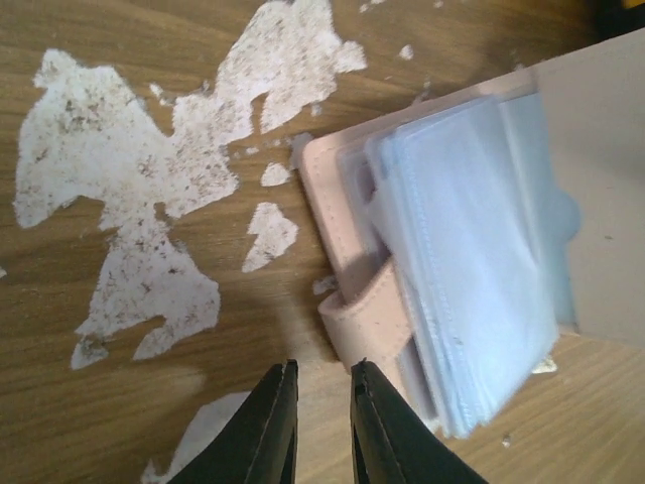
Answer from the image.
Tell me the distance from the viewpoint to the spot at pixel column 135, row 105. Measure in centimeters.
8.3 cm
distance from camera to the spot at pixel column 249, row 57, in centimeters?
9.6 cm
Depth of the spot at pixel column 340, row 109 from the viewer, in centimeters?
11.2 cm
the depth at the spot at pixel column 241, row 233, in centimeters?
9.7 cm
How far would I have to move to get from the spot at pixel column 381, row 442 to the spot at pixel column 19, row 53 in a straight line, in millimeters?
92 mm
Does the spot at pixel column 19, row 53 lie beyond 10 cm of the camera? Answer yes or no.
No
